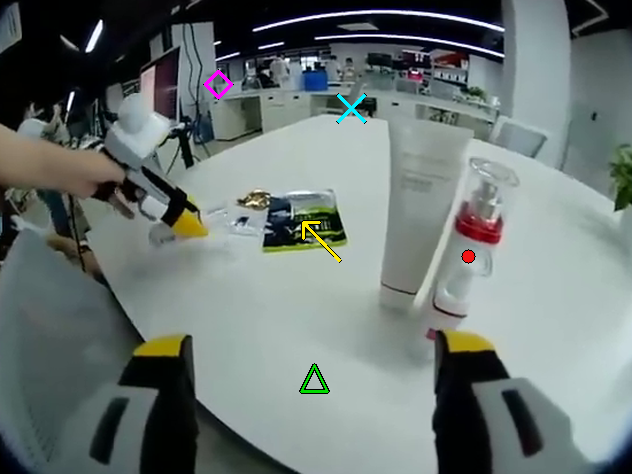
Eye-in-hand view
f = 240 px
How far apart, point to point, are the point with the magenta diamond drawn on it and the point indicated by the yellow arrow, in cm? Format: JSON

{"value_cm": 401.8}

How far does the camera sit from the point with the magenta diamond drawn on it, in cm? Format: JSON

{"value_cm": 313.4}

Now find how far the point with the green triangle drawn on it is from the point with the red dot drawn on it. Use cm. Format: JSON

{"value_cm": 15.9}

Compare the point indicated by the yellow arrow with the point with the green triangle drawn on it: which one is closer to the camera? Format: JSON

{"value": "point with the green triangle drawn on it"}

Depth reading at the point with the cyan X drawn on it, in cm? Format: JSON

{"value_cm": 197.0}

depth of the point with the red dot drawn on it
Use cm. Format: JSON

{"value_cm": 13.0}

